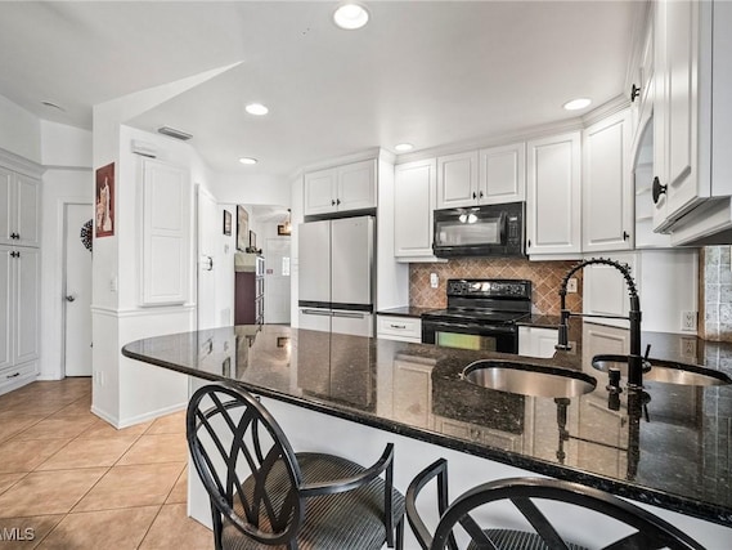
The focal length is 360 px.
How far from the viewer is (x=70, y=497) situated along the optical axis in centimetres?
189

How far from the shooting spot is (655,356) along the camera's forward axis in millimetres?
1571

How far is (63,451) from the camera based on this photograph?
235 centimetres

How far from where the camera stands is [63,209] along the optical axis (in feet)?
12.1

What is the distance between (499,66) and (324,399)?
2003mm

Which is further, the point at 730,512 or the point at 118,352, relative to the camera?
the point at 118,352

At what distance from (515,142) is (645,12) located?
1.39 m

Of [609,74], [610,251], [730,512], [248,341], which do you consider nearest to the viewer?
[730,512]

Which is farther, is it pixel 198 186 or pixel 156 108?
pixel 198 186

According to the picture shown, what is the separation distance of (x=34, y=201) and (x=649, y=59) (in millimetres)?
4825

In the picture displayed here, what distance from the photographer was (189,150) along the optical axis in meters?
3.24

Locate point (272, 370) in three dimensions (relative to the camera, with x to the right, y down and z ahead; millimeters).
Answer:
(-319, 323, 1226)

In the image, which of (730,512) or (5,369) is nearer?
(730,512)

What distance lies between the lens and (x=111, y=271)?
2.82m

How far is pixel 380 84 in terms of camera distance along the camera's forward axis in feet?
7.24

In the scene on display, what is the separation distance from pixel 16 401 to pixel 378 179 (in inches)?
147

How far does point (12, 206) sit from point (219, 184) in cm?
184

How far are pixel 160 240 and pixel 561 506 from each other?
3.11 meters

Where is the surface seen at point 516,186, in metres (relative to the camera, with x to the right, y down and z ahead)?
(1.19, -0.70, 2.92)

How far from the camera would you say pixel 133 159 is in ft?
9.17

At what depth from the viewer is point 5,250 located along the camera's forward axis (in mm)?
3212

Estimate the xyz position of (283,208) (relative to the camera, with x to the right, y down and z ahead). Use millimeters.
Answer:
(-1019, -824, 4465)

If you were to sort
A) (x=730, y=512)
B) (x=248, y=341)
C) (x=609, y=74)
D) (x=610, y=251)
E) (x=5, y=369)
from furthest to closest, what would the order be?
1. (x=5, y=369)
2. (x=610, y=251)
3. (x=609, y=74)
4. (x=248, y=341)
5. (x=730, y=512)
